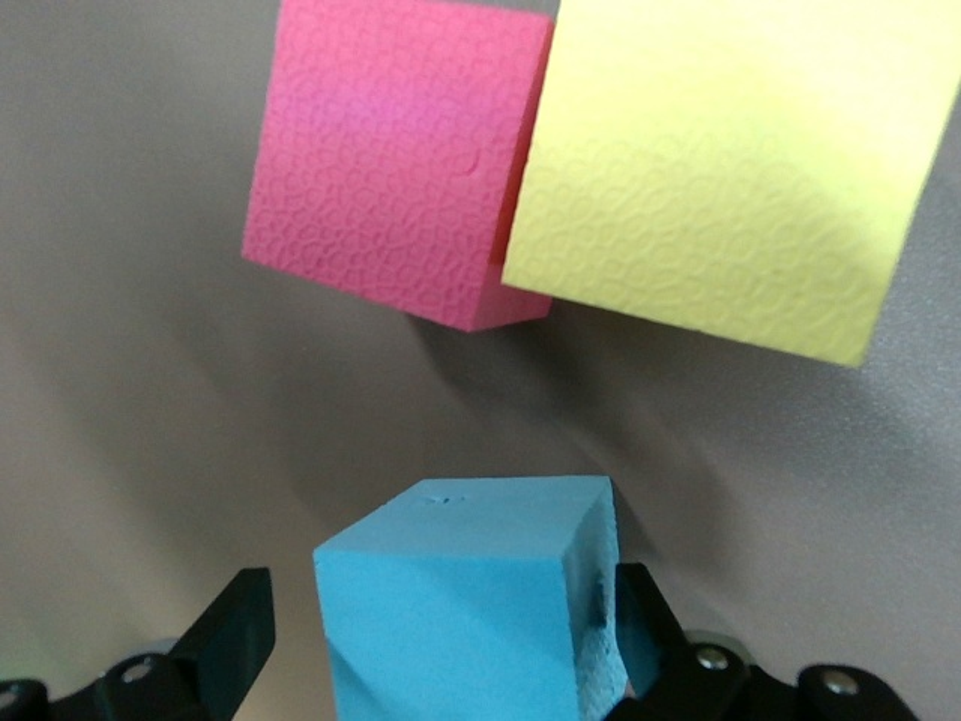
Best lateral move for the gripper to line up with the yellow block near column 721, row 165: right.
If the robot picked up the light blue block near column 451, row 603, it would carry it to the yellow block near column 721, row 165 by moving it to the right in the frame.
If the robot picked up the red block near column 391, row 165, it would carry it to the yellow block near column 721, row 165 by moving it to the right in the frame.
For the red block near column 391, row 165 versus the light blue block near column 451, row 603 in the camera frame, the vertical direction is up.
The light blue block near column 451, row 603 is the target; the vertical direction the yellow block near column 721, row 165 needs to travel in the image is down.
